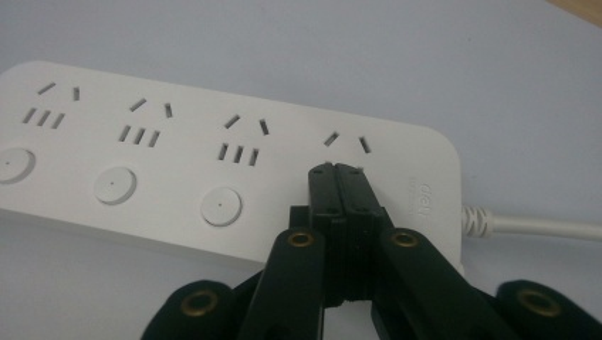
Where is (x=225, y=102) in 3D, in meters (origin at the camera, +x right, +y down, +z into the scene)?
(-0.032, -0.029, 0.132)

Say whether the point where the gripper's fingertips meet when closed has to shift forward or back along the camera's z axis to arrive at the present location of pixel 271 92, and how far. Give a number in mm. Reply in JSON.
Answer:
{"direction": "forward", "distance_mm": 61}

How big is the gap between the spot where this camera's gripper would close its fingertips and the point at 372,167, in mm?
22

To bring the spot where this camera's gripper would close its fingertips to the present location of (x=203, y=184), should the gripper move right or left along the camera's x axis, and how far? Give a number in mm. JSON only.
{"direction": "left", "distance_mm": 45}

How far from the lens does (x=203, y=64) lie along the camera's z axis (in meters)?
0.180

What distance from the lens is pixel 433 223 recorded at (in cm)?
11.1

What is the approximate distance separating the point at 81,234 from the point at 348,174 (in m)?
0.117

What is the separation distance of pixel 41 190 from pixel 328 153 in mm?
109

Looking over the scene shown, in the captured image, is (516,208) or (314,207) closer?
(314,207)

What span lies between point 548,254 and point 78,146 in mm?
208

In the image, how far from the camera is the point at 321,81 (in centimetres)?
17.7

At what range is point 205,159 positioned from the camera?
12.1cm

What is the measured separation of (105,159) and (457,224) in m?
0.136

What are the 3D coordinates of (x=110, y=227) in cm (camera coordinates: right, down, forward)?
(-6.8, 2.1, 11.0)

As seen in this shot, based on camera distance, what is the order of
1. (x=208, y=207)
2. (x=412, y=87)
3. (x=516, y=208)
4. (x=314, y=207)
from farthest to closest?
(x=412, y=87) > (x=516, y=208) > (x=208, y=207) > (x=314, y=207)

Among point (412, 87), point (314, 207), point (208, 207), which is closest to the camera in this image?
point (314, 207)

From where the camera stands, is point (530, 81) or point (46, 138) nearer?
point (46, 138)

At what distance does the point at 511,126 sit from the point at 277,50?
13.9 centimetres

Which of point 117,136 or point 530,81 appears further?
point 530,81

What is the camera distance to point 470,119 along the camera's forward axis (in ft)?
0.550

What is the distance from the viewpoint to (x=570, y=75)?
181mm

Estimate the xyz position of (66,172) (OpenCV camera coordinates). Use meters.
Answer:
(-0.090, 0.001, 0.118)

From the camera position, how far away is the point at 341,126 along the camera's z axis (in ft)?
0.419

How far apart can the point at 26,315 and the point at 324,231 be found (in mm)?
137

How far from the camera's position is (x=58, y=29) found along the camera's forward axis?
18.9cm

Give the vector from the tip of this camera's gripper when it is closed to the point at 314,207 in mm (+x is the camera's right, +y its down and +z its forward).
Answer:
(-5, 3, -36)

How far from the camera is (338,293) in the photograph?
0.077 m
